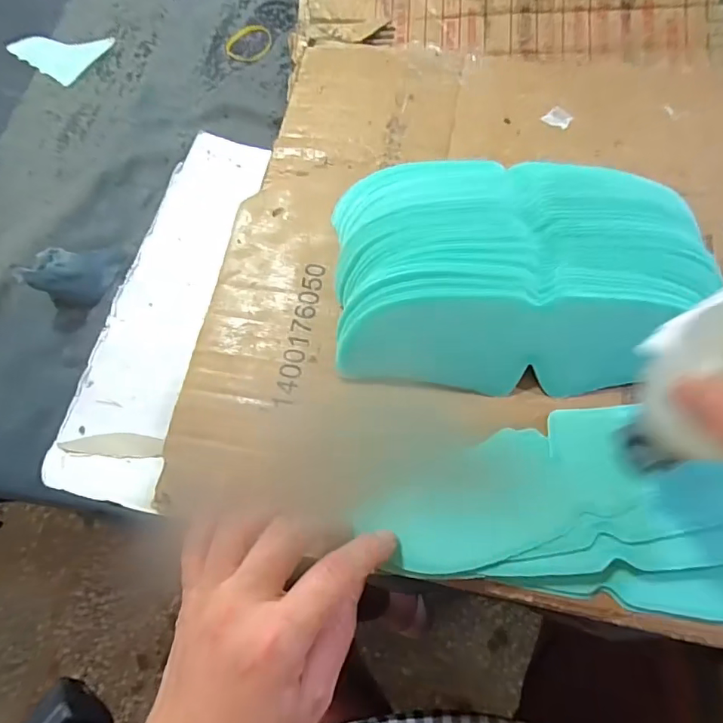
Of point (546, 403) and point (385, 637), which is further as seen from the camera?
point (385, 637)

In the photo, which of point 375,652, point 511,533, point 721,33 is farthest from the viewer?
point 375,652

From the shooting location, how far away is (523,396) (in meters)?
0.31

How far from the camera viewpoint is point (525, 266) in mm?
293

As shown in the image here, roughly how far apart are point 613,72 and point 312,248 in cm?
29.2

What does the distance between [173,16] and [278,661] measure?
1.818ft

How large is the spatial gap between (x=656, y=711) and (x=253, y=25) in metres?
0.77

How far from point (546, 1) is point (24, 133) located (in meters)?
0.47

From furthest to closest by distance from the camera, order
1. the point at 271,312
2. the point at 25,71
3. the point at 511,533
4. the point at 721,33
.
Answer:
1. the point at 25,71
2. the point at 721,33
3. the point at 271,312
4. the point at 511,533

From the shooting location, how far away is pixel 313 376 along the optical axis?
1.044 ft

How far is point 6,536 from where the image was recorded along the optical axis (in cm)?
103.5

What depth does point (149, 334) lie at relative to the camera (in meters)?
0.35

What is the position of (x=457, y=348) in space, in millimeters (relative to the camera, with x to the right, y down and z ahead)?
(61, -8, 306)

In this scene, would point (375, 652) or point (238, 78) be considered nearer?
point (238, 78)

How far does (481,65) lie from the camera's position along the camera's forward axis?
16.27 inches

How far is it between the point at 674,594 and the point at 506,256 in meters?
0.21

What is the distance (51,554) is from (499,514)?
3.445 feet

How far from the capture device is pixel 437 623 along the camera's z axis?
0.89 m

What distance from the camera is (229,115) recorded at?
42.4cm

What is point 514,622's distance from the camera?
864 mm

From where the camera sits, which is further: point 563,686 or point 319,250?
point 563,686

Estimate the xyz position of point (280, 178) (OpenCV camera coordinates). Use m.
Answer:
(-0.064, -0.144, 0.381)

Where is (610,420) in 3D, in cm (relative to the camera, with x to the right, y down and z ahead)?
(14.5, 3.5, 28.2)
